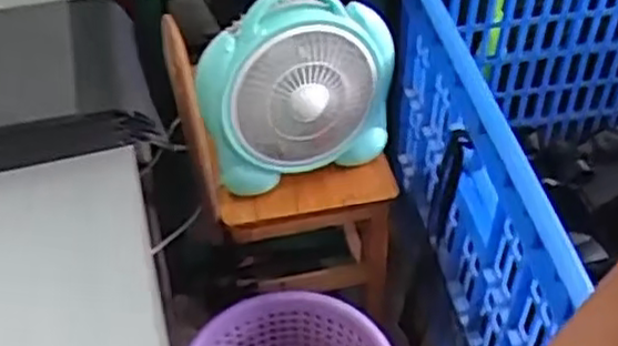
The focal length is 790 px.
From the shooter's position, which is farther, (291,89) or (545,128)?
(545,128)

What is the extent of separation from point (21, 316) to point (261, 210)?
489 millimetres

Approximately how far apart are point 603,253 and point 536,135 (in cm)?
28.1

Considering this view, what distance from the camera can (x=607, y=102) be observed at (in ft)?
4.290

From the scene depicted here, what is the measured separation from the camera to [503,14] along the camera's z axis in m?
1.156

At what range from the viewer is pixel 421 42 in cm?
104.5

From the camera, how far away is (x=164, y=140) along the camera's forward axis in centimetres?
63.2

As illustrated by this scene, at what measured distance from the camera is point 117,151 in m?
0.603

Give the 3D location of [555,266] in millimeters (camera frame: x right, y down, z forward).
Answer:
(233, 89, 740)

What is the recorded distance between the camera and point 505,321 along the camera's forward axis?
895mm

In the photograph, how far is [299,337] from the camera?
1047 mm

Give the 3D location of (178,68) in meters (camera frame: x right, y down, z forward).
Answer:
(-0.134, -0.108, 0.807)

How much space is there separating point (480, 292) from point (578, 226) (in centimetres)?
23.4

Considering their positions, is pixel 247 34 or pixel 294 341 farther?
pixel 294 341

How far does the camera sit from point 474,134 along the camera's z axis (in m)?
0.901

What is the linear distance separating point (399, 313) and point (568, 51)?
1.598 feet

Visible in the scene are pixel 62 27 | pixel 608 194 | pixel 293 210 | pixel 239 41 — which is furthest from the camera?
pixel 608 194

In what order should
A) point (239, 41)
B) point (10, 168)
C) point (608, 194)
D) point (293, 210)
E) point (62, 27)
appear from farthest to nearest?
point (608, 194), point (293, 210), point (239, 41), point (62, 27), point (10, 168)

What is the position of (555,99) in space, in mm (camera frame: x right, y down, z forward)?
(403, -121, 1277)

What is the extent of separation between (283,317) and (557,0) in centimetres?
61.4

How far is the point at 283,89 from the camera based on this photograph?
890 mm

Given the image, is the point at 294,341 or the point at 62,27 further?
the point at 294,341

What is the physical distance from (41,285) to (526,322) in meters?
0.538
